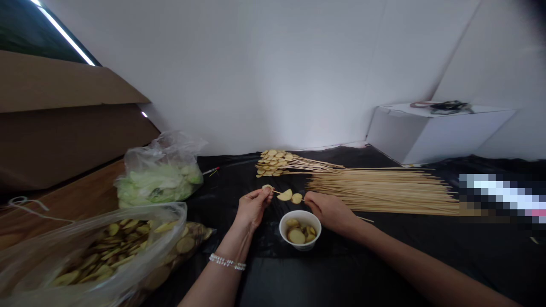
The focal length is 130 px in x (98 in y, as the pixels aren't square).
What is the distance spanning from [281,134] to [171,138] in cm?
43.2

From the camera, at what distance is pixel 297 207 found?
360 mm

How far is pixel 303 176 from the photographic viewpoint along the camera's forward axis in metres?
0.479

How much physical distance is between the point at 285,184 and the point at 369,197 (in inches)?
9.32

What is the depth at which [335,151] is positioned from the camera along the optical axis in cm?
62.1

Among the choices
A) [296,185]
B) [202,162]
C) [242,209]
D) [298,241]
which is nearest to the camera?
[298,241]

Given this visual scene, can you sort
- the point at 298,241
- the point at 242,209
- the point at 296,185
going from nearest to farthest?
1. the point at 298,241
2. the point at 242,209
3. the point at 296,185

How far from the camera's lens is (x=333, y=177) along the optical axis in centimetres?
43.1

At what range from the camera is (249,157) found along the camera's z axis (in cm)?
67.2

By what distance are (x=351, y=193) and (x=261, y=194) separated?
247 mm

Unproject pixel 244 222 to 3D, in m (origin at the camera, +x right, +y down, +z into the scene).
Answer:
(-0.067, 0.175, 0.262)

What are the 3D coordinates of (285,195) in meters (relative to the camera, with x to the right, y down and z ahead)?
(0.018, 0.128, 0.323)

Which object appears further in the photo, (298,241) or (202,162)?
(202,162)

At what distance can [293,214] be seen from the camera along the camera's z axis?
0.264m

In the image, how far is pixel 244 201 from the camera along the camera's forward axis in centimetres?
31.2

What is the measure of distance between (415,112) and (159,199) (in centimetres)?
80.4

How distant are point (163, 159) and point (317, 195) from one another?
45.0cm

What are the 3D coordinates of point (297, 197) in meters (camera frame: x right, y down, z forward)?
(0.047, 0.135, 0.321)

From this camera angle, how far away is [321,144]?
688 millimetres

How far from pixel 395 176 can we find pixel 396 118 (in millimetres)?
263

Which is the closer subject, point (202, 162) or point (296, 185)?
point (296, 185)

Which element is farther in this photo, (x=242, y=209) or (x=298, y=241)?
(x=242, y=209)

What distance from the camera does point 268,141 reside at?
0.660 metres
